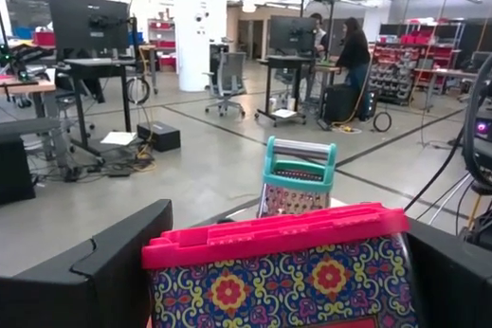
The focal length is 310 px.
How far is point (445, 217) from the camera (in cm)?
246.2
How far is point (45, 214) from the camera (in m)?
2.26
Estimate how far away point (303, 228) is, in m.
0.07
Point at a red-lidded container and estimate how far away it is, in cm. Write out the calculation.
Pixel: (310, 269)
Edges: (150, 275), (410, 264)
Span in the image = sqrt((410 - 150)^2 + (275 - 264)^2) = 260 px
True span ≈ 5.8 cm
Depth = focal length * true span / span in the image = 310 * 5.8 / 260 = 6.9 cm
